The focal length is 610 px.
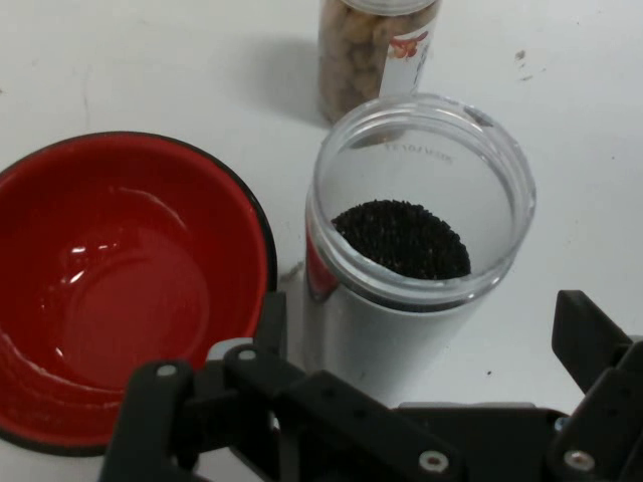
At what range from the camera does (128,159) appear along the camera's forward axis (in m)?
0.314

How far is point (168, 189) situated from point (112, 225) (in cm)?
4.0

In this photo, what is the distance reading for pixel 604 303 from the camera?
0.344m

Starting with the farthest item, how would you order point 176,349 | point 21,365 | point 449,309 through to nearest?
1. point 176,349
2. point 21,365
3. point 449,309

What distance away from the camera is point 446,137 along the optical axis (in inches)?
7.27

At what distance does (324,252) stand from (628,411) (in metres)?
0.085

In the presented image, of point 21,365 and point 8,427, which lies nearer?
point 8,427

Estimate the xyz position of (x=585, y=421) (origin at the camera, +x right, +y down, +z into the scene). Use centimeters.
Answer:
(4.5, 3.1, 10.5)

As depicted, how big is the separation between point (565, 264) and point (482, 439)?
0.889 ft

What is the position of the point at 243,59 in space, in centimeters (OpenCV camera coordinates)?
(-5.3, -12.2, 41.1)

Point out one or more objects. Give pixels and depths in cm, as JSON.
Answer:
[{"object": "silver-lidded jar", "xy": [377, 51], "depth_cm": 31.9}, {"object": "red bowl", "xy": [116, 291], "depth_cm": 33.2}]

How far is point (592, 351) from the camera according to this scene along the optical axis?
159 millimetres

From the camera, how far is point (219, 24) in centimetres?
42.3

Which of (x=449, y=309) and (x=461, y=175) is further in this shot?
(x=461, y=175)

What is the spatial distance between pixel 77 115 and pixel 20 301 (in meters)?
0.137

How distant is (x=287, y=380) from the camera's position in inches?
4.97

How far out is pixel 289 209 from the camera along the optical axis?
1.197 ft

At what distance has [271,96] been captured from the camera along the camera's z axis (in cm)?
39.9
